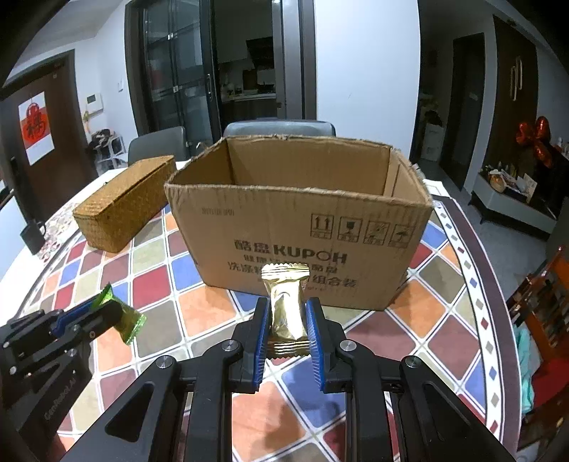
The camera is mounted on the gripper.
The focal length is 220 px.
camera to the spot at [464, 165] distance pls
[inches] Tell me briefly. Close to 74.4 in.
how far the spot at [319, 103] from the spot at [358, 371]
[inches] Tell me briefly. Around 52.6 in, point to point.
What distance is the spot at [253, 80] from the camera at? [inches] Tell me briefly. 112.5 in from the camera.
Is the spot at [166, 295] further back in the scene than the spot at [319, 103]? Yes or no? No.
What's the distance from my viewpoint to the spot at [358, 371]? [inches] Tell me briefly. That's 2.4 in.
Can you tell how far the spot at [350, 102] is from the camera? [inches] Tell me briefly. I'd say 40.1 in.
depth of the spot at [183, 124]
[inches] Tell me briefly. Approximately 57.2 in.
